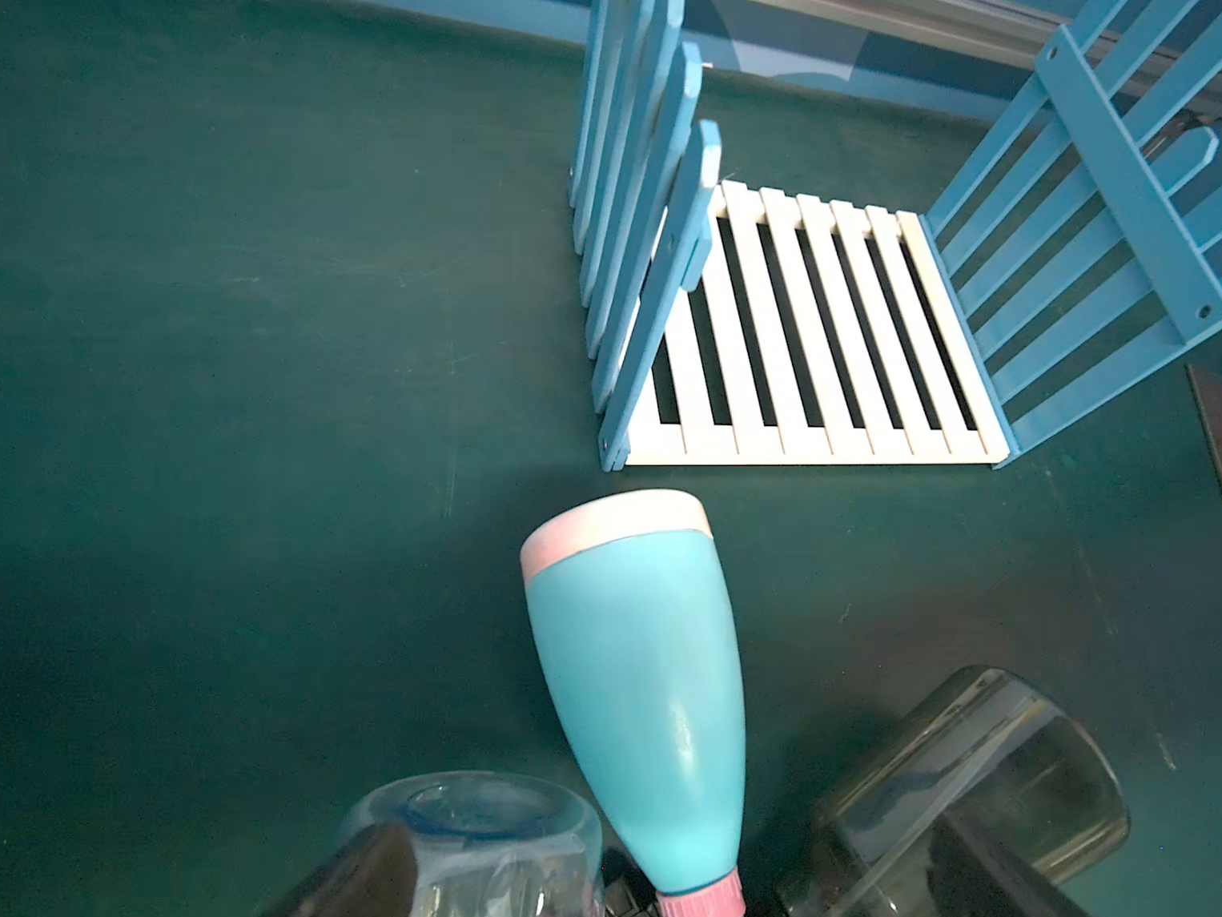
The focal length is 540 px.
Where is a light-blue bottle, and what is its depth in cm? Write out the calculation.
Position in the image: (621, 565)
Opposite edges: (574, 752), (743, 712)
Size in the image = √((743 - 574)² + (752 - 712)²) = 174 px
Actual size ≈ 6.3 cm
Distance from the camera = focal length · actual size / size in the image = 540 · 6.3 / 174 = 19.6 cm
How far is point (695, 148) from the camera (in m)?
0.159
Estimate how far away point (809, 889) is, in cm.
22.2
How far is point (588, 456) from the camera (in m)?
0.292
